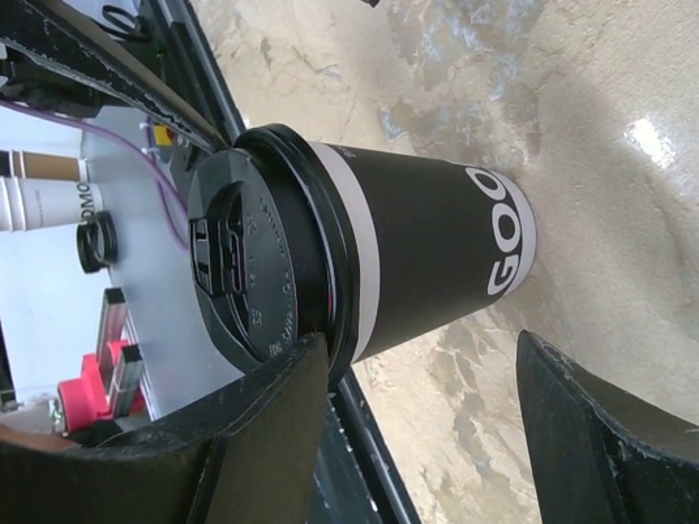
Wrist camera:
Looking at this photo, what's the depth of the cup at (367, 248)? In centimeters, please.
15.0 cm
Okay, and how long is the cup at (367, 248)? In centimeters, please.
12.1 cm
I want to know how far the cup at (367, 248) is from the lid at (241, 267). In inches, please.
1.9 in
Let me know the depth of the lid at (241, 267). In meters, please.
0.169 m
